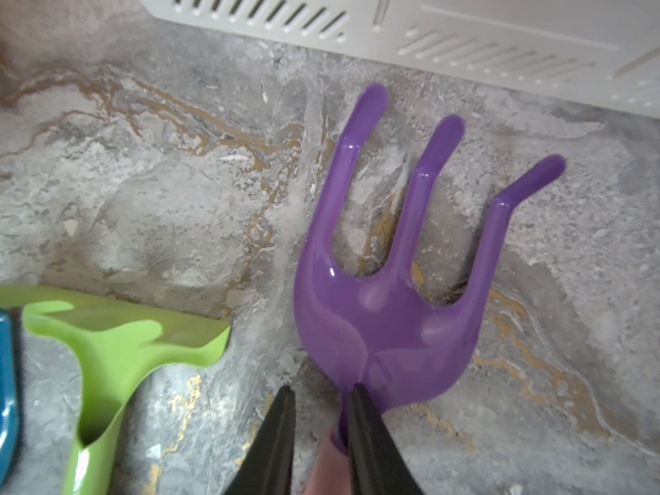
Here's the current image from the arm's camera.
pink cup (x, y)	Not in the image.
purple hand rake pixel	<376, 325>
range the spot at pixel <472, 152> to the lime-green rake at pixel <115, 338> (cm)	14.8
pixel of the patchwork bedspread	Not visible.
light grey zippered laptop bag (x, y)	Not in this picture.
